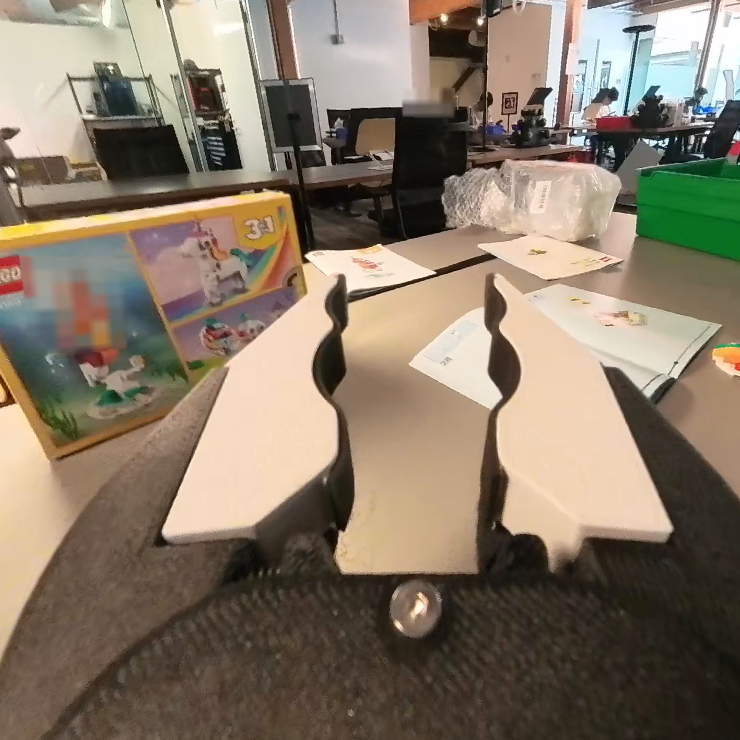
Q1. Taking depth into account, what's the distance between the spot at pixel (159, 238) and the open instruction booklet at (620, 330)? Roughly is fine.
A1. 37 centimetres

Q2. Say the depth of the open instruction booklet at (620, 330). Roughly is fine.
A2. 36 centimetres

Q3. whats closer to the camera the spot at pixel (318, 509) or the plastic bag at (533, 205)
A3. The spot at pixel (318, 509)

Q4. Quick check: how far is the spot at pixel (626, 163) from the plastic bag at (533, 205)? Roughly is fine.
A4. 416 centimetres

